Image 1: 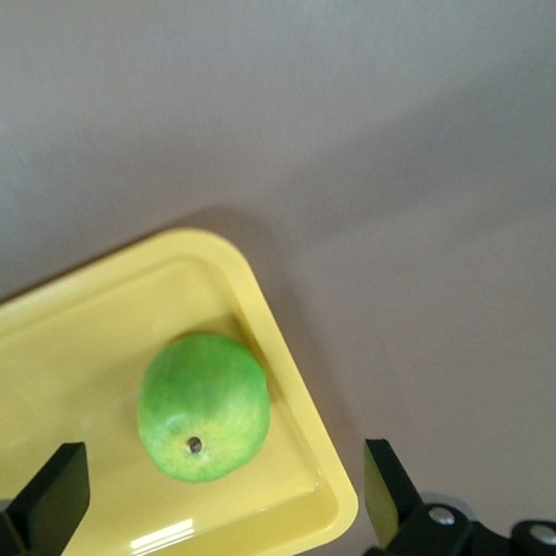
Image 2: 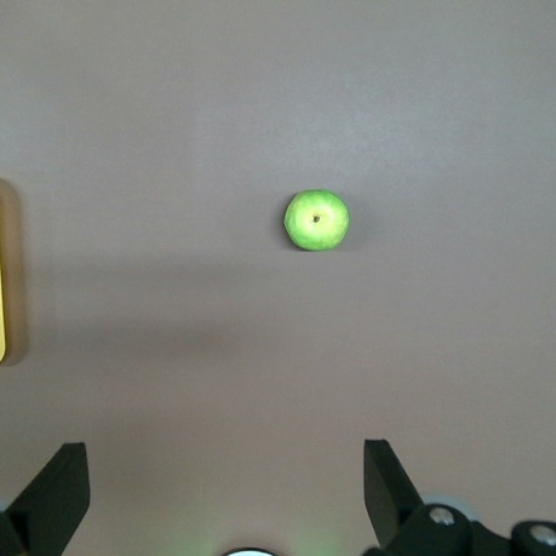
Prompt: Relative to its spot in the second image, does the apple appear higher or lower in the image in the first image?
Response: lower

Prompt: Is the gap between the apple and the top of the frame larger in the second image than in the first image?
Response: no

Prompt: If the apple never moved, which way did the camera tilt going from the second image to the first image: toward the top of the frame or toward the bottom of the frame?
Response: toward the top of the frame

